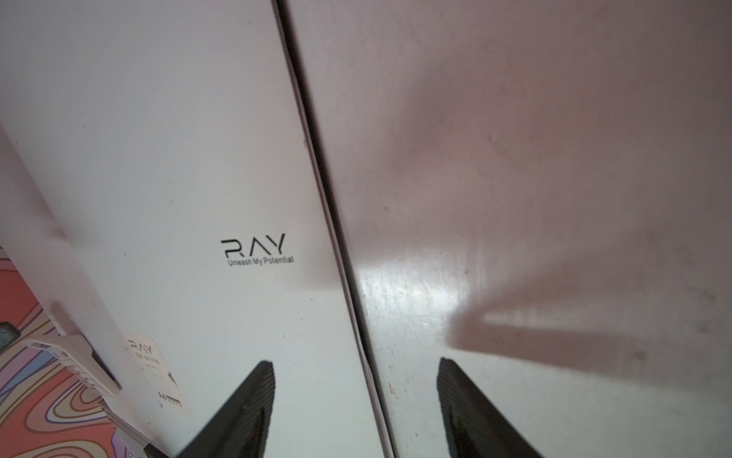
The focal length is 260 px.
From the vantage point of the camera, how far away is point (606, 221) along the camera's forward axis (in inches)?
2.64

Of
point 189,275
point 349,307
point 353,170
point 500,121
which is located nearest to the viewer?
point 500,121

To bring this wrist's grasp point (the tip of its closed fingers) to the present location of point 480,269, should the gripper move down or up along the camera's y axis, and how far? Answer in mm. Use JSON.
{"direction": "up", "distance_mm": 38}

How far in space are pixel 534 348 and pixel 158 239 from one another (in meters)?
0.21

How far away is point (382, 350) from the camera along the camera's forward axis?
12.0 cm

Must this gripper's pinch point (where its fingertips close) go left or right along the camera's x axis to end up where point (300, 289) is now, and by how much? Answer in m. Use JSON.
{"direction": "left", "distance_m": 0.026}

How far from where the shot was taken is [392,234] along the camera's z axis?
0.316 feet

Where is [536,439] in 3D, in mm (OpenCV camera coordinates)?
(72, 77, 100)

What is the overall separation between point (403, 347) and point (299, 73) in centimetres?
11.1

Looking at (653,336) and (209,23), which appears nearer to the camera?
(653,336)

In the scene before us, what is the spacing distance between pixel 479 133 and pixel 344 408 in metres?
0.15

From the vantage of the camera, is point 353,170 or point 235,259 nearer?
point 353,170

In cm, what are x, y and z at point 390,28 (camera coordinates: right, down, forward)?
(1.0, -5.3, 7.3)

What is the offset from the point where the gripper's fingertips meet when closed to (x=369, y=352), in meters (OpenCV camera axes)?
(0.009, 0.006, 0.030)

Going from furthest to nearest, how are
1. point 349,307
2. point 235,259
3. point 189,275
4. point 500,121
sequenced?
point 189,275, point 235,259, point 349,307, point 500,121

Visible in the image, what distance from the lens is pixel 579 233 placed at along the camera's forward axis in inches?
2.78

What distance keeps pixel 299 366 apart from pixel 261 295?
4.7cm

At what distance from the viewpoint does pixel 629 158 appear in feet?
0.20

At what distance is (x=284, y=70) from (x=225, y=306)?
0.14m

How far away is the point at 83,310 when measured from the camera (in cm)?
34.5

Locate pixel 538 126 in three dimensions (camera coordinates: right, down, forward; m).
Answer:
(0.048, -0.025, 0.066)

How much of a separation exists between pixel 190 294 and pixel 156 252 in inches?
1.44

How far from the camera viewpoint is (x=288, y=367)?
16.0 centimetres

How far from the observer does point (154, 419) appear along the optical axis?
15.29 inches

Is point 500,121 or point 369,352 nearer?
point 500,121

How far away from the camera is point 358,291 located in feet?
0.37

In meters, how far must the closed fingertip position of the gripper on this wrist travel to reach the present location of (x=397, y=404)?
0.05
